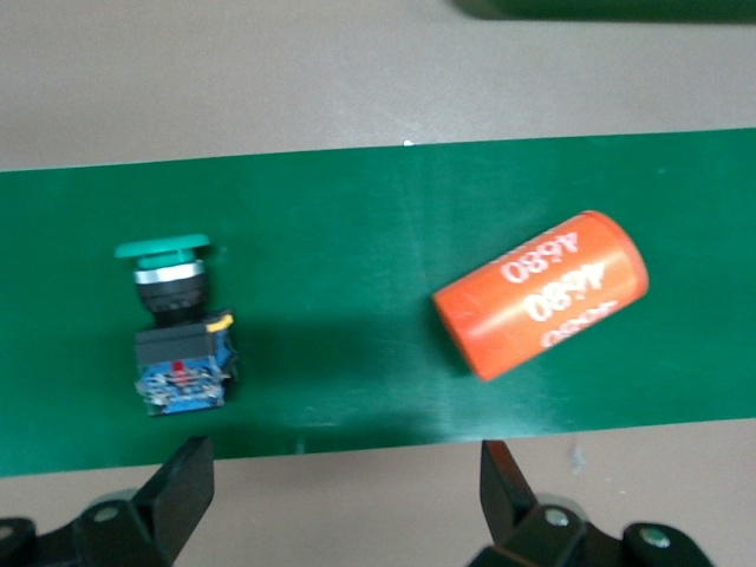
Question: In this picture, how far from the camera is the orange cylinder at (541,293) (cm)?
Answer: 20

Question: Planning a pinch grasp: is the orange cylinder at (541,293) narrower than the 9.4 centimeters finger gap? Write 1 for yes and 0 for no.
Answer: 1

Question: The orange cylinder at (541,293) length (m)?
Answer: 0.09

